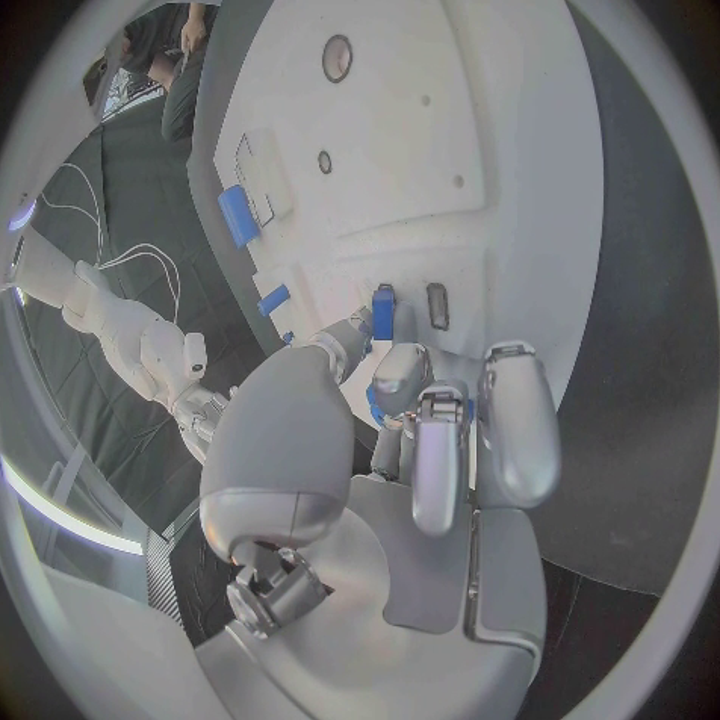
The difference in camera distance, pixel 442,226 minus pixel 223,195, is -0.093 metres.
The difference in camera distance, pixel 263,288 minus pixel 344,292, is 0.114 metres.
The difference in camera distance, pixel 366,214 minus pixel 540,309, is 0.035 metres.
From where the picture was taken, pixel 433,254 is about 0.095 metres away.
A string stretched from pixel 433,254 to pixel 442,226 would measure 0.013 metres.
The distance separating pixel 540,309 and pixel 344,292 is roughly 0.142 metres.
